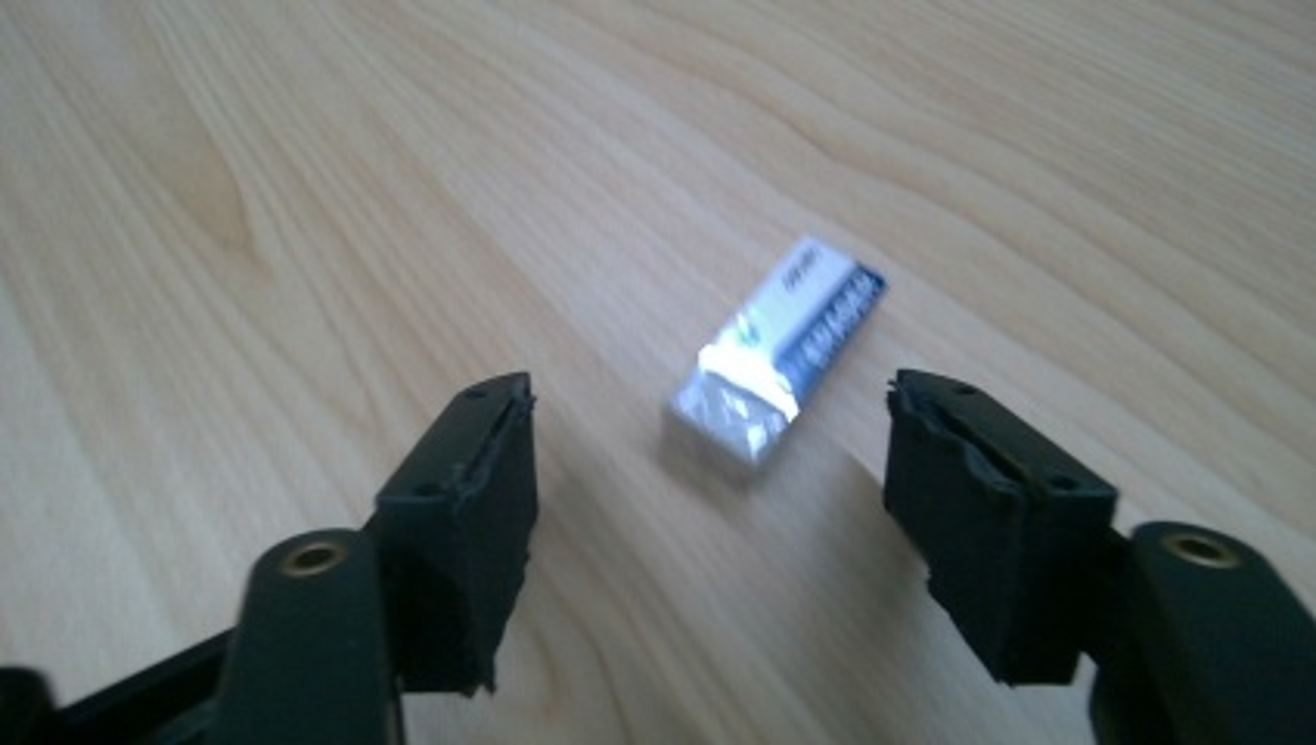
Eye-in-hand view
The breadth of the eraser at (743, 395) is about 1.8 cm.
